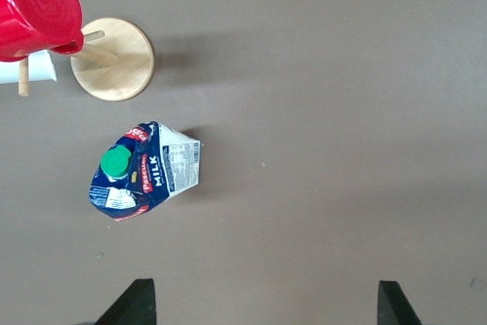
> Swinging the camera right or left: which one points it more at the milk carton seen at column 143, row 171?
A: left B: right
A
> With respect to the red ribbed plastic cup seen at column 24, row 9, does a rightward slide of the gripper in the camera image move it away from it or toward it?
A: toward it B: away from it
B
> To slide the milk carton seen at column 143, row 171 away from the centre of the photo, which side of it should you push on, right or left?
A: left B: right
B
